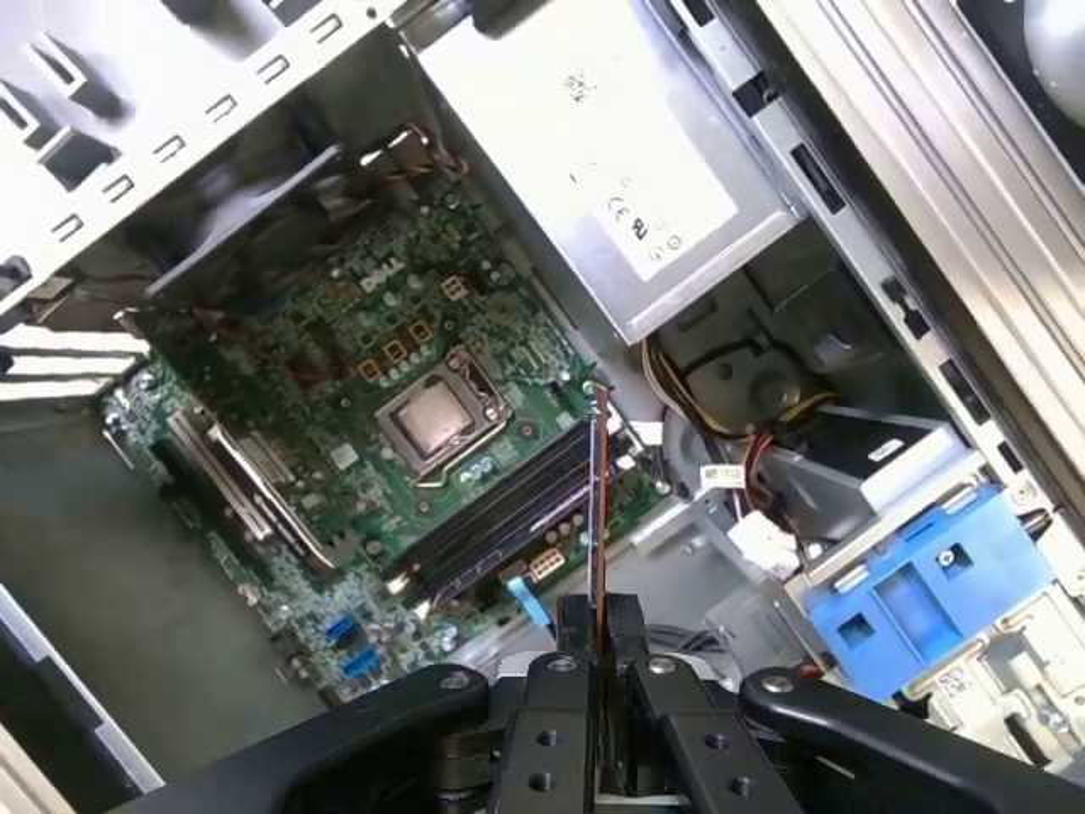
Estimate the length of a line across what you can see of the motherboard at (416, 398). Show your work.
Actual size ~ 24.4 cm
Edges: (207, 546), (547, 307)
Size in the image = sqrt((547 - 207)**2 + (546 - 307)**2) = 416 px
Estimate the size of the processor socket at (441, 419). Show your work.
Actual size ~ 6.7 cm
Edges: (398, 455), (488, 380)
Size in the image = sqrt((488 - 398)**2 + (455 - 380)**2) = 117 px
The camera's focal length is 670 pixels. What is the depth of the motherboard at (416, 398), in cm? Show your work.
Depth = focal length * actual size / size in the image = 670 * 24.4 / 416 = 39.3 cm
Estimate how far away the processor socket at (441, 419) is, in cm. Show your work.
Depth = focal length * actual size / size in the image = 670 * 6.7 / 117 = 38.4 cm
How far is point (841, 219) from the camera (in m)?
0.23
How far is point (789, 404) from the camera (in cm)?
40.2
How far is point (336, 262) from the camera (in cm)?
38.2
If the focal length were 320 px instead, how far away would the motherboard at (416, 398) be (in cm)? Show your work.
Depth = focal length * actual size / size in the image = 320 * 24.4 / 416 = 18.8 cm
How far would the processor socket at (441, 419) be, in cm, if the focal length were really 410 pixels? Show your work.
Depth = focal length * actual size / size in the image = 410 * 6.7 / 117 = 23.5 cm
